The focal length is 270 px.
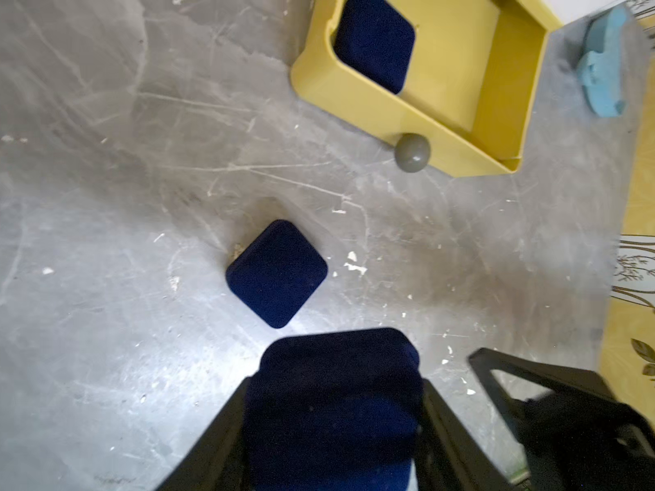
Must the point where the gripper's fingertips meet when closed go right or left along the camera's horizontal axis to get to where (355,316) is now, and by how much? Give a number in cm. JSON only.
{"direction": "right", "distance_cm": 2.5}

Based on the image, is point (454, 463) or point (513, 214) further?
point (513, 214)

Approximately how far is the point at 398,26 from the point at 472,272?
24.8 centimetres

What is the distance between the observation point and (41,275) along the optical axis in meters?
0.152

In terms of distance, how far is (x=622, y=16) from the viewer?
40.7cm

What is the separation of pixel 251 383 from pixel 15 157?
171mm

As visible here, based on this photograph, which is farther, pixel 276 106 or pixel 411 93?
pixel 411 93

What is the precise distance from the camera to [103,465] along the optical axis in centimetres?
17.5

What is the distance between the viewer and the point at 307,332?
0.231 m

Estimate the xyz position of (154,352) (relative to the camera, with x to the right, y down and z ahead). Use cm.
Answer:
(-11.1, 6.4, 18.0)

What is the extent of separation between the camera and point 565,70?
0.371 meters

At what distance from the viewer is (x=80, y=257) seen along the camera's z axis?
0.518 ft

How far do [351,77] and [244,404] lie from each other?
6.53 inches

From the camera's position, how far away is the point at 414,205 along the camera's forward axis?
26.9cm

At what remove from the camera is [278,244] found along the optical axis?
0.188 m

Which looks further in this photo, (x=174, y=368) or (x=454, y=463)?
(x=174, y=368)

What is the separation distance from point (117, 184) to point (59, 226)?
0.035 meters

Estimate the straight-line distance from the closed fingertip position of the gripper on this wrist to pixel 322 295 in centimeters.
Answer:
13.7

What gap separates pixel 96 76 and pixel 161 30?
4.5 centimetres

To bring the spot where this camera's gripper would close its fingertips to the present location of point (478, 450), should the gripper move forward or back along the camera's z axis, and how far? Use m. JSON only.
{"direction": "back", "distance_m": 0.031}

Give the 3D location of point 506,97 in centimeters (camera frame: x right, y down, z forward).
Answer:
(17.3, -13.5, 25.9)

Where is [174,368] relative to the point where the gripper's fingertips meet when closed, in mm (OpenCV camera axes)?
(-103, 29, 90)

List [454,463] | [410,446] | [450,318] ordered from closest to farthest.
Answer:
[454,463] → [410,446] → [450,318]

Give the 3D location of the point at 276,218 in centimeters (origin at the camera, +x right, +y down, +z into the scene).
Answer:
(-3.8, -2.0, 20.8)

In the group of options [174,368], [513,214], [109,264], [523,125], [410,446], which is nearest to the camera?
[410,446]

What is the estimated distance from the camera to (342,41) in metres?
0.193

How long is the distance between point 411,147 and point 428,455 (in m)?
0.185
